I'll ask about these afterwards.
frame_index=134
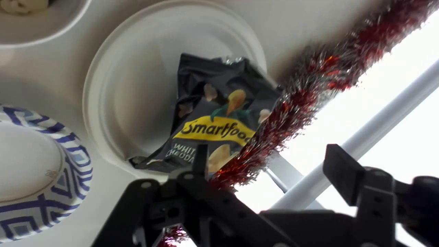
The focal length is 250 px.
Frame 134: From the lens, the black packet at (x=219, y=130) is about 26.0 centimeters away.
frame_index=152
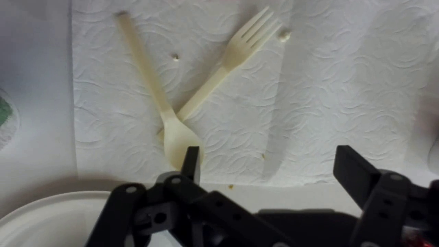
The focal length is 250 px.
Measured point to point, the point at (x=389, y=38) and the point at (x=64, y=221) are 36.9 centimeters apart.
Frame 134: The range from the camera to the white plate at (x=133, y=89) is 27.8 centimeters.
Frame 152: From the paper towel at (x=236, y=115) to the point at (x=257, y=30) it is 8.0 centimeters.
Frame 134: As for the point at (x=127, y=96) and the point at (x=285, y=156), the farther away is the point at (x=285, y=156).
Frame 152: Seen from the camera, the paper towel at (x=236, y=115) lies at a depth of 24.7 centimeters.
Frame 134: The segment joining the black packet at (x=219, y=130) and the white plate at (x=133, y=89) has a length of 10.7 centimeters.
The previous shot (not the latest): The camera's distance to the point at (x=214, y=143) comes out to 27.1 centimeters.
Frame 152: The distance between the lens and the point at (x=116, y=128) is 22.8 centimeters.
